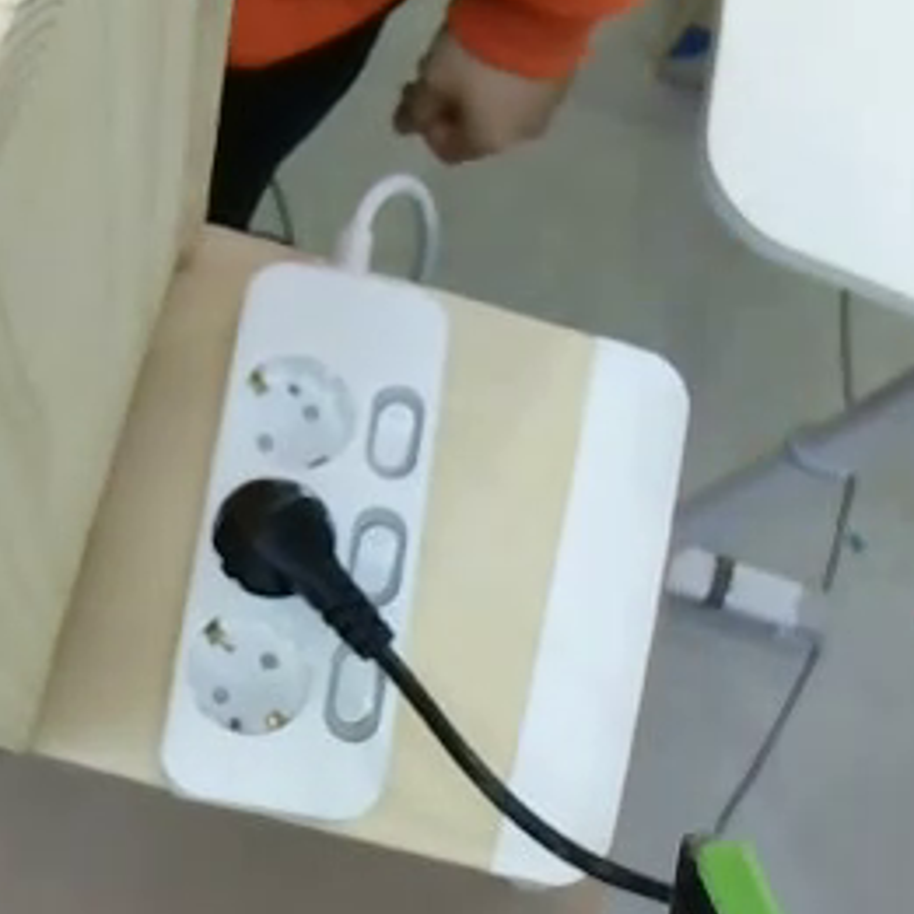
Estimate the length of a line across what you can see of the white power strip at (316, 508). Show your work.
True size ≈ 17.8 cm
Opposite edges: (266, 809), (356, 274)
Size in pixels = √((356 - 266)² + (809 - 274)²) = 543 px
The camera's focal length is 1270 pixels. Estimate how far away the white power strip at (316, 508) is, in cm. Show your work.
Depth = focal length · true size / size in pixels = 1270 · 17.8 / 543 = 41.6 cm
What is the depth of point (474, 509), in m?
0.439
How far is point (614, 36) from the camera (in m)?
1.628
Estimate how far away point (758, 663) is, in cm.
144.4
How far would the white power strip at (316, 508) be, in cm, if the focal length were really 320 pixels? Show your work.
Depth = focal length · true size / size in pixels = 320 · 17.8 / 543 = 10.5 cm
